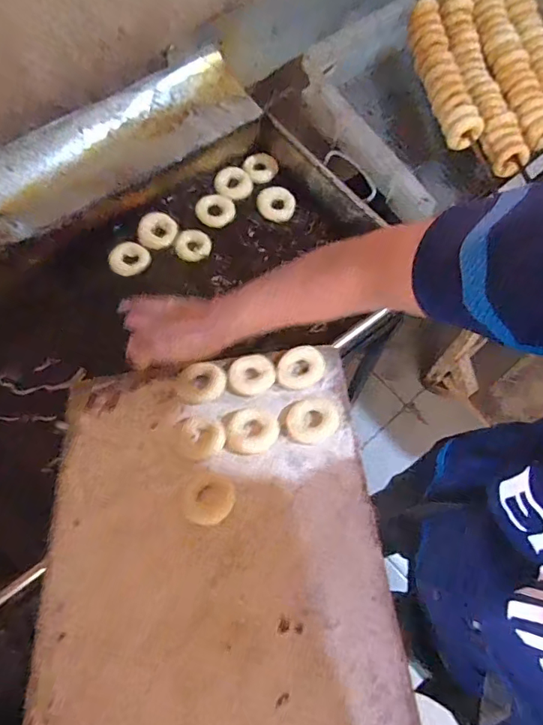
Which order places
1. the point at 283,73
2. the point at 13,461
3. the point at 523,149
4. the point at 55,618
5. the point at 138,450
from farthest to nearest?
the point at 283,73 > the point at 523,149 > the point at 13,461 > the point at 138,450 > the point at 55,618

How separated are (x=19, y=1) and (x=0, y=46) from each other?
65 mm

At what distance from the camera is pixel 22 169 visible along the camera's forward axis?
2.760 feet

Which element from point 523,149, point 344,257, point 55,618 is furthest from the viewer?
point 523,149

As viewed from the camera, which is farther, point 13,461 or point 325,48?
point 325,48

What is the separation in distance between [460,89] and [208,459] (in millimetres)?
901

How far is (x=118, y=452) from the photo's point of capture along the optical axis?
2.311ft

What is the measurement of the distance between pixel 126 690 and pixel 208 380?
395mm

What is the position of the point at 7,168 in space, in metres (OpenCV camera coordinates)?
(-0.443, -0.326, 0.827)

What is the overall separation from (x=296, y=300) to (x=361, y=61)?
0.821m

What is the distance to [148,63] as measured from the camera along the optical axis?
0.888m

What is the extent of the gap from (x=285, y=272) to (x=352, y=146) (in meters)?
0.621

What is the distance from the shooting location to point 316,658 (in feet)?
1.803

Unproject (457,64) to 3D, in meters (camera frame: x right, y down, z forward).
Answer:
(0.392, -0.630, 1.040)

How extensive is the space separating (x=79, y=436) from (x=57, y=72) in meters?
0.581

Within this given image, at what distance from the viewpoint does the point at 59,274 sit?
0.891m

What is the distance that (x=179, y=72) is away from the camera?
0.918 metres

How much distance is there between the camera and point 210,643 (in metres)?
0.571

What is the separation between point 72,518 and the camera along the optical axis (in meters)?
0.665

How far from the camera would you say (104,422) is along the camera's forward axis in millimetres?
736

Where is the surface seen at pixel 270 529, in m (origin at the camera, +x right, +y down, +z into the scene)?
(-0.001, 0.212, 0.625)

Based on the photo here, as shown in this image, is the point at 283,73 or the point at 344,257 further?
the point at 283,73

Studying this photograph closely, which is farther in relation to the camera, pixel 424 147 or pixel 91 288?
pixel 424 147
